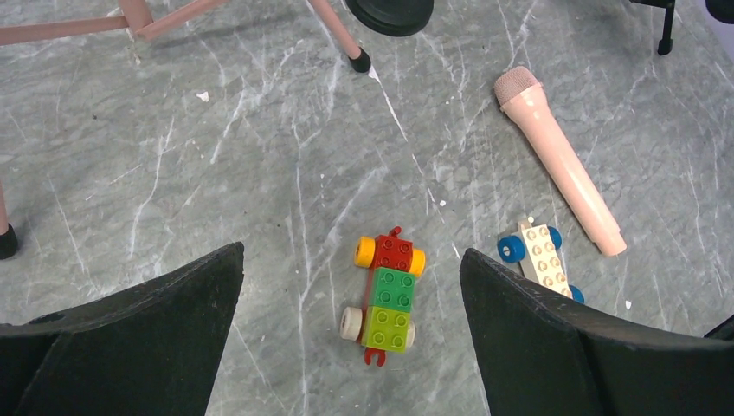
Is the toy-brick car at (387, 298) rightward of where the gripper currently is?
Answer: Yes
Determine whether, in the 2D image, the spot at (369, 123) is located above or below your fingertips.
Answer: Above
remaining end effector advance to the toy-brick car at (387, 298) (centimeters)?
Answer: 5.5 cm
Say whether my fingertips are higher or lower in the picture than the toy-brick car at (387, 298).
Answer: Higher
